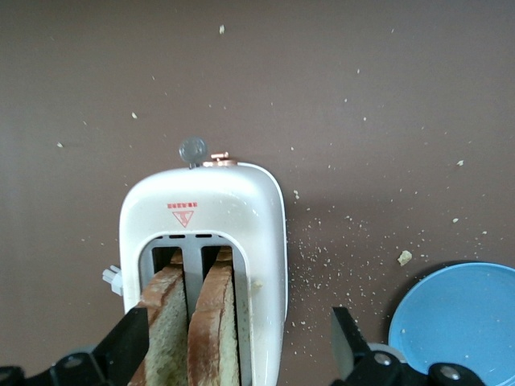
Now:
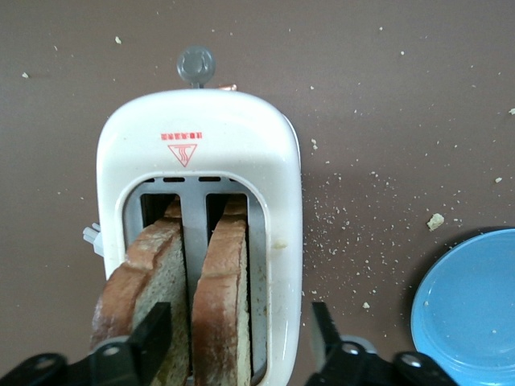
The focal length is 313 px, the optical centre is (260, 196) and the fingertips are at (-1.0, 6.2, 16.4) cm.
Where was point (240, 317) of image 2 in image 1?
[226, 342]
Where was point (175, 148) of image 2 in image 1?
[178, 214]
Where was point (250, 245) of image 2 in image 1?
[236, 285]
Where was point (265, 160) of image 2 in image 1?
[244, 221]
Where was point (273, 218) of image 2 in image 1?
[251, 264]
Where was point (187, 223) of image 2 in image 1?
[187, 269]
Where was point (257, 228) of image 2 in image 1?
[240, 272]
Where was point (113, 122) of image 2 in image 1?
[132, 195]
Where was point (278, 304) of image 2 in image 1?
[258, 332]
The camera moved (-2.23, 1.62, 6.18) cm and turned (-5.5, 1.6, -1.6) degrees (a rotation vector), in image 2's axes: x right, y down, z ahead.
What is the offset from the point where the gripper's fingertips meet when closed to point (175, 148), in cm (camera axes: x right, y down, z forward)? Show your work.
Match in image 1: (178, 214)
Lens distortion: small
With the camera's turn undone = (178, 214) rotated by (5.5, -1.6, 1.6) degrees = (169, 182)
Shift in y = 182 − 148 = 34 px
Pixels from centre = 182 − 196 = -14 px
Depth = (focal length × move down − pixels from centre × move ahead) ÷ shift = (313 × 1.62 − (-14) × 6.18) ÷ 34 = (507.06 − (-86.52)) ÷ 34 = 593.58 ÷ 34 = 17.5 cm
Right of the camera = (x − centre x) × depth ÷ focal length = (175 − 260) × 17.5 ÷ 313 = -4.8 cm
Down from the camera = (y − centre y) × depth ÷ focal length = (148 − 196) × 17.5 ÷ 313 = -2.7 cm
Offset = (right, down, depth) − fingertips = (-4.8, -2.7, 17.5) − (-1.0, 6.2, 16.4) = (-3.8, -8.9, 1.1) cm
Between the fingers? no
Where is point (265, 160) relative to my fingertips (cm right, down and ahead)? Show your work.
Match in image 1: (244, 221)
Lens distortion: small
With the camera's turn undone = (244, 221) rotated by (5.5, -1.6, 1.6) degrees = (235, 190)
Shift in x = 235 − 265 = -30 px
Pixels from centre = 235 − 260 = -25 px
Depth = (focal length × move right − pixels from centre × move ahead) ÷ shift = (313 × (-2.23) − (-25) × 6.18) ÷ (-30) = (-697.99 − (-154.5)) ÷ (-30) = -543.49 ÷ (-30) = 18.1 cm
Right of the camera = (x − centre x) × depth ÷ focal length = (265 − 260) × 18.1 ÷ 313 = 0.3 cm
Down from the camera = (y − centre y) × depth ÷ focal length = (160 − 196) × 18.1 ÷ 313 = -2.1 cm
Offset = (right, down, depth) − fingertips = (0.3, -2.1, 18.1) − (-1.0, 6.2, 16.4) = (1.3, -8.3, 1.7) cm
Between the fingers? no
